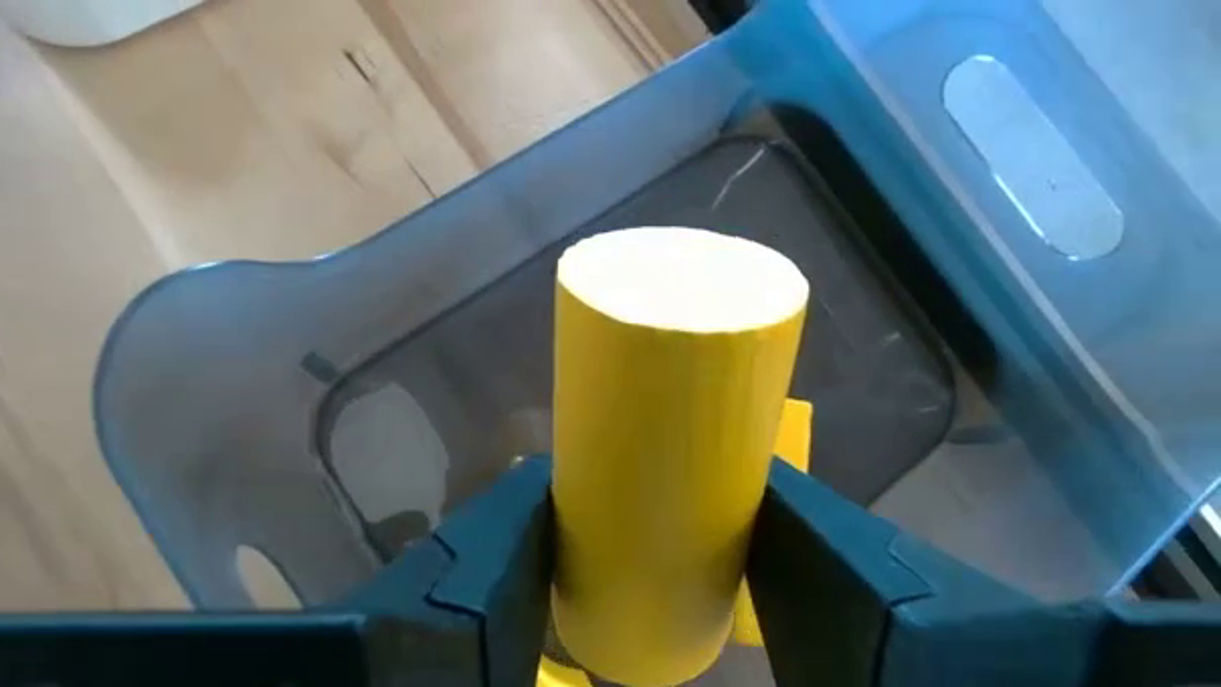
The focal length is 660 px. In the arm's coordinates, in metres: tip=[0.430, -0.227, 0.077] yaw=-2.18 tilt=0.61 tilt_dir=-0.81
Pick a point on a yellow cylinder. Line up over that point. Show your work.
Yellow cylinder: pixel (674, 455)
Spot straight below the gripper: (649, 477)
Error right in the image ≈ -0.005 m (as if seen from straight overhead; perspective puts the point's pixel right of the landing spot)
Error up in the image ≈ 0.000 m
Image right, in the arm's axes = (cos(yaw), sin(yaw)) = (cos(-2.18), sin(-2.18)) = (-0.572, -0.820)
Image up, in the arm's axes = (-sin(yaw), cos(yaw)) = (0.820, -0.572)
Move = error right × image right + error up × image up = -0.005 × (-0.572, -0.820) + 0.000 × (0.820, -0.572) = (0.003, 0.004) m
New position = tip + move = (0.430, -0.227) + (0.003, 0.004) = (0.433, -0.223) m
Length of the move = √(0.003² + 0.004²) = 0.005 m
Lined up already (within 0.02 m)? 0.005 < 0.02, so yes
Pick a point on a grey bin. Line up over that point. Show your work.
Grey bin: pixel (231, 364)
Spot straight below the gripper: (649, 477)
Error right in the image ≈ -0.077 m
Error up in the image ≈ 0.023 m
Image right, in the arm's axes = (cos(yaw), sin(yaw)) = (cos(-2.18), sin(-2.18)) = (-0.572, -0.820)
Image up, in the arm's axes = (-sin(yaw), cos(yaw)) = (0.820, -0.572)
Move = error right × image right + error up × image up = -0.077 × (-0.572, -0.820) + 0.023 × (0.820, -0.572) = (0.063, 0.050) m
New position = tip + move = (0.430, -0.227) + (0.063, 0.050) = (0.493, -0.177) m
Length of the move = √(0.063² + 0.050²) = 0.080 m
Lined up already (within 0.02 m)? 0.080 ≥ 0.02, so no
